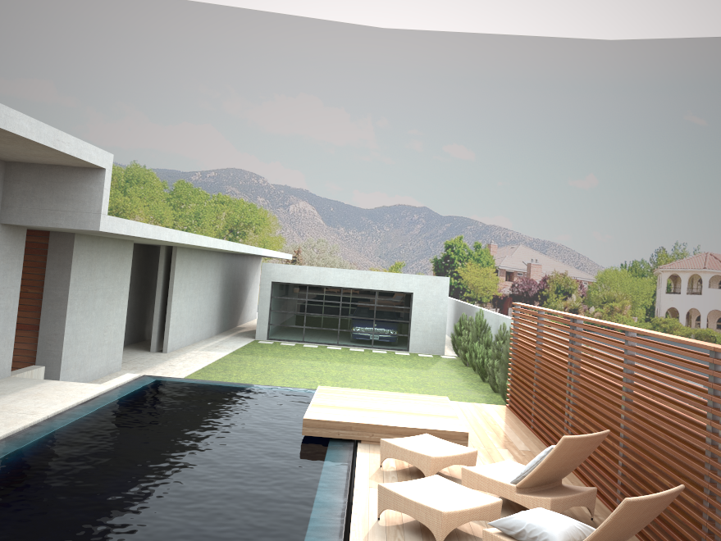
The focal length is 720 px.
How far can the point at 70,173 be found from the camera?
34.6 feet

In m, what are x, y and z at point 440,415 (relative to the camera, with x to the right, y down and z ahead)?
(1.06, 1.92, 9.77)

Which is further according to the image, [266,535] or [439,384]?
[439,384]

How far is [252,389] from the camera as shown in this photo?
1203cm

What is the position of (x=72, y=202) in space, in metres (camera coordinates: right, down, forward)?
(-4.22, -1.00, 10.53)

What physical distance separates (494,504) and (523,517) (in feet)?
2.64

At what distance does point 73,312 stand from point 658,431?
35.7 feet

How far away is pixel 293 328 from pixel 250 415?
16376 mm

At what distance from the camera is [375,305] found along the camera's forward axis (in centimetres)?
2632

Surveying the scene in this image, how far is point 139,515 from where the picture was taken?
5916 millimetres

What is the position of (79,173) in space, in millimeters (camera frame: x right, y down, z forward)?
(-4137, -1427, 10533)

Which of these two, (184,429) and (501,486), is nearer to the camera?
(501,486)

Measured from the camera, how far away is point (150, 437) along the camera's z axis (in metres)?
8.41

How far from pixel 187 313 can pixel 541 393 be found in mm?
14421

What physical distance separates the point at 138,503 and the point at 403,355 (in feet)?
63.2

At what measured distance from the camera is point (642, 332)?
647 cm

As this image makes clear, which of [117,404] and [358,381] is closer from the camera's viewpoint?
[117,404]

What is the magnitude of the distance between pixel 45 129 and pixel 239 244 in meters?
13.2

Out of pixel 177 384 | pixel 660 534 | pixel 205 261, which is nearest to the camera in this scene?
pixel 660 534

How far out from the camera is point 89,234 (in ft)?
43.3

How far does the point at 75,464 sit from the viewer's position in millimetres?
7144

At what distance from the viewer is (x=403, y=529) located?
6.09 metres

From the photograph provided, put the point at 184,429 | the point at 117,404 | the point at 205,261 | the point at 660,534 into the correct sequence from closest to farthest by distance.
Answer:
the point at 660,534 < the point at 184,429 < the point at 117,404 < the point at 205,261
